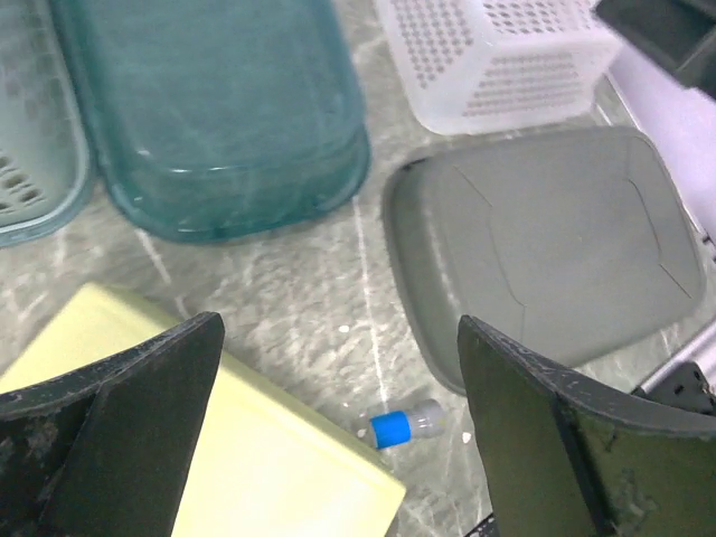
**fingertips to the container at x=222, y=105, forward component along the approach axis only, in inches?**
12.2 inches

**is the white basket at x=486, y=66 on the gripper's right side**
Yes

**State the lateral offset of the container at x=222, y=105 with respect to the gripper tips. (Unit: inches)**
Left by 5.3 inches

